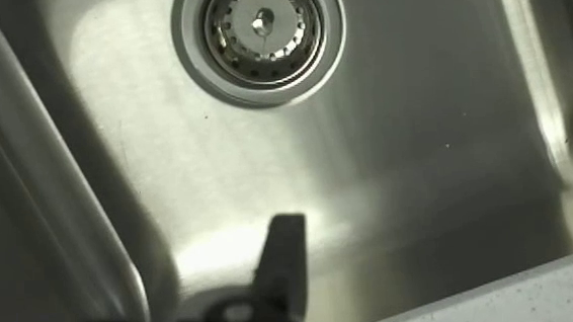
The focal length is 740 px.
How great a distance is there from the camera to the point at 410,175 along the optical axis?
559mm

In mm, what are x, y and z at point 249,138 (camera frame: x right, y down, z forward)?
(-27, -17, 562)

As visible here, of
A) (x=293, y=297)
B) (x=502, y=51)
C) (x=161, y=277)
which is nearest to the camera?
(x=293, y=297)

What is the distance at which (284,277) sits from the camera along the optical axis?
130 mm

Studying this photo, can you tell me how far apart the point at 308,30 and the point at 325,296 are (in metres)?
0.190

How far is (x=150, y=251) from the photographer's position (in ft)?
1.941

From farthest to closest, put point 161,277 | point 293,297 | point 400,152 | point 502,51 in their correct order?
1. point 161,277
2. point 400,152
3. point 502,51
4. point 293,297

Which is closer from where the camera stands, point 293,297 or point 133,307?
point 293,297

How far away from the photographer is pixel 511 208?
21.18 inches

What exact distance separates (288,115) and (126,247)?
0.160 meters

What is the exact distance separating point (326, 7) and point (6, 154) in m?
0.241

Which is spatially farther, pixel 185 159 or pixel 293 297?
pixel 185 159

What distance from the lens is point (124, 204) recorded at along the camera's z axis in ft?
1.894

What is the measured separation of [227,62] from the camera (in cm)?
54.8

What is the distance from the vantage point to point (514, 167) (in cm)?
54.1

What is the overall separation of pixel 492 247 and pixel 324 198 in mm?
142

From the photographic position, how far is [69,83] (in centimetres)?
54.4

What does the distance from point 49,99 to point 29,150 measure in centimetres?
3.8

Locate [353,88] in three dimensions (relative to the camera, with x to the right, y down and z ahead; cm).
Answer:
(5.0, -5.3, 54.3)

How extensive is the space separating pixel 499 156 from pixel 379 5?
14.4 cm

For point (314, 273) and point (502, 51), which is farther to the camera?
point (314, 273)

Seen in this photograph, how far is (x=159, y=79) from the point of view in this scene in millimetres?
547

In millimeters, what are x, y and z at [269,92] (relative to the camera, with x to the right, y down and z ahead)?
(-12, -51, 551)
